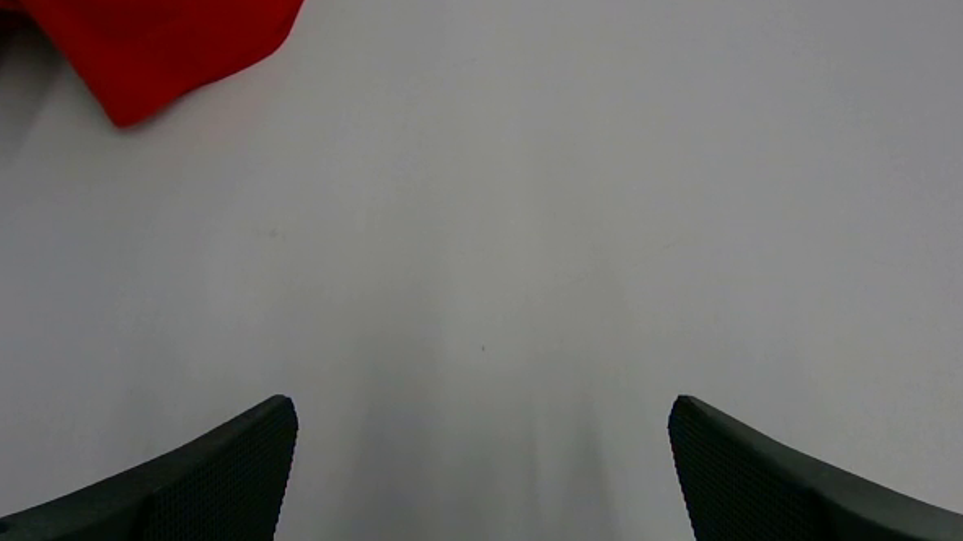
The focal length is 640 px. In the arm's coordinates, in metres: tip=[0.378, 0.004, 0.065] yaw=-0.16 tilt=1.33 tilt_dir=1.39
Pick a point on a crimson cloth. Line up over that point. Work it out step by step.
Crimson cloth: at (153, 23)
Where the gripper would land: (473, 474)
Offset right in the picture ≈ -0.114 m
Offset up in the picture ≈ 0.146 m
Picture right, in the arm's axes = (cos(yaw), sin(yaw)) = (cos(-0.16), sin(-0.16)) = (0.987, -0.159)
Picture up, in the arm's axes = (-sin(yaw), cos(yaw)) = (0.159, 0.987)
Move = offset right · picture right + offset up · picture up = -0.114 · (0.987, -0.159) + 0.146 · (0.159, 0.987) = (-0.089, 0.162) m
Goal = tip + move = (0.378, 0.004) + (-0.089, 0.162) = (0.289, 0.166) m
Length of the move = √((-0.089)² + 0.162²) = 0.185 m
Lined up to begin with (within 0.02 m)? 0.185 ≥ 0.02, so no
